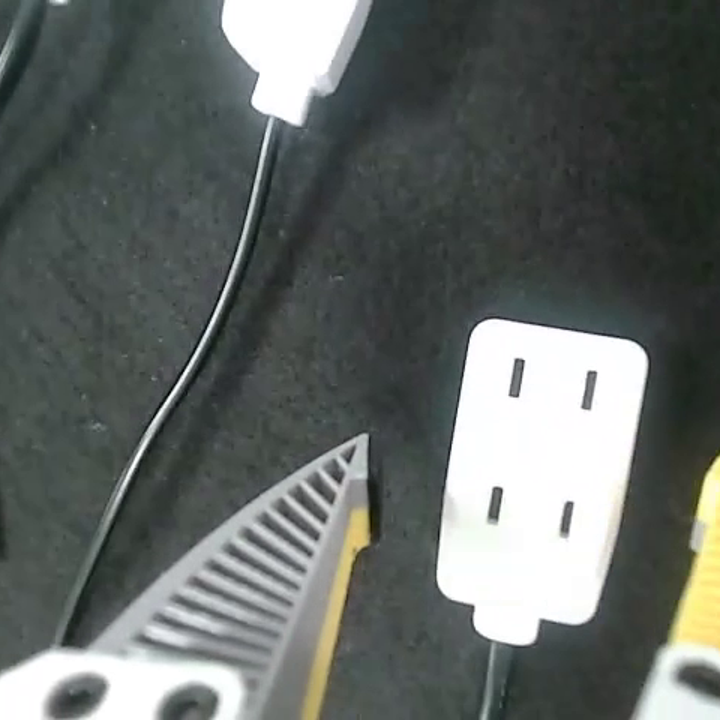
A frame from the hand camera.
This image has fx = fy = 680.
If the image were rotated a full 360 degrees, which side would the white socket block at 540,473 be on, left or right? Right.
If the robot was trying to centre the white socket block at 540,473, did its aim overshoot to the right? No.
